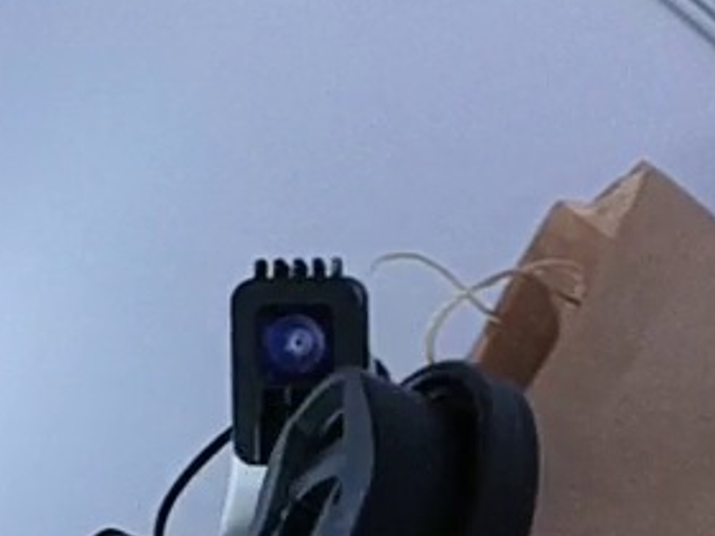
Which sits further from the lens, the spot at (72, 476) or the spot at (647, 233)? the spot at (72, 476)
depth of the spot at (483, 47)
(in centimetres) 76.4 cm
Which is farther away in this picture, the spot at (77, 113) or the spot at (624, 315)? the spot at (77, 113)
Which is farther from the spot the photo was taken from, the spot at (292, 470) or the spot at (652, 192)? the spot at (652, 192)
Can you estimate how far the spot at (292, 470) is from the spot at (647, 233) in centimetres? 32.8 cm
